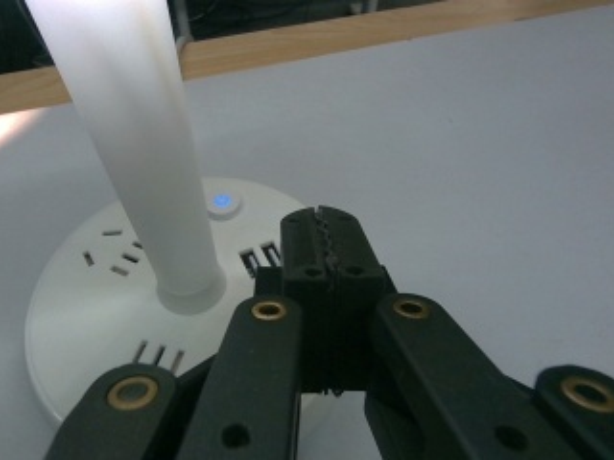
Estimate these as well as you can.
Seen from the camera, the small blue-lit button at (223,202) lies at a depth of 173 millimetres.
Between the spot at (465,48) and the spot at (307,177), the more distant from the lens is the spot at (465,48).
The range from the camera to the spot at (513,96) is 289 millimetres.
